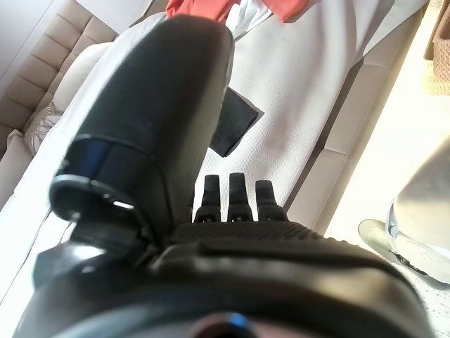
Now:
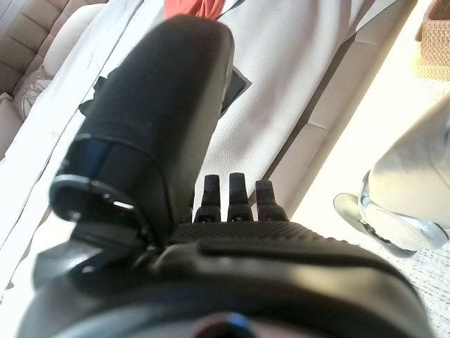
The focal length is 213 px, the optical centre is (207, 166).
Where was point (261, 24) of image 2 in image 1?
[268, 55]
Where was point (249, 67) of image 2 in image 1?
[260, 97]
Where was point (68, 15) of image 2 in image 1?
[77, 54]
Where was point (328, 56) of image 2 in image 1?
[339, 81]
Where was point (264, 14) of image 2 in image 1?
[271, 46]
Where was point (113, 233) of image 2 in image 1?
on the gripper
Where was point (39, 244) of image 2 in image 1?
hidden
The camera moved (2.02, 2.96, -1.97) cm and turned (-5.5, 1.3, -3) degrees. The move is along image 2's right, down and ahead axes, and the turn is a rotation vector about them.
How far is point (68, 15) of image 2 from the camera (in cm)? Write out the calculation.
In image 1: (77, 54)
Lens distortion: small
Corrected for the turn = (77, 54) rotated by (5.5, -1.3, 3) degrees = (69, 17)
Parallax in y = 17 - 15 = 2 px, too small to triangulate
Estimated depth ≈ 139.1 cm
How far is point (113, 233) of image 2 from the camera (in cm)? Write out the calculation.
In image 1: it moves with the camera, so can't triangulate
Estimated depth ≈ 5.4 cm
